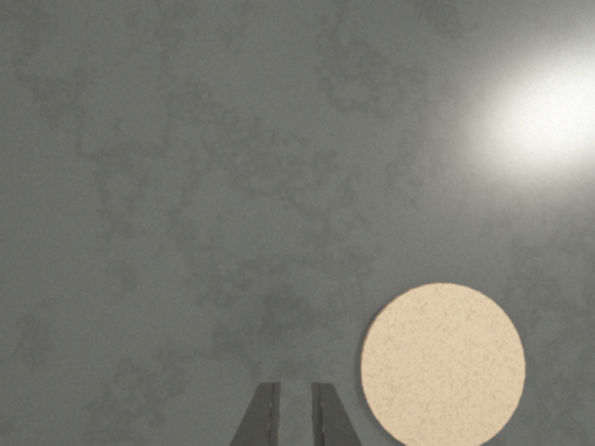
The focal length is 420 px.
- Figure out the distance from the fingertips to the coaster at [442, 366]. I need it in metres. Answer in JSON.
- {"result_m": 0.151}
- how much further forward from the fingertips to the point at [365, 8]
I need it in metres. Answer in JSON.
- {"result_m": 0.183}
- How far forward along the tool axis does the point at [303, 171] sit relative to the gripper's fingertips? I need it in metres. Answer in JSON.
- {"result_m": 0.144}
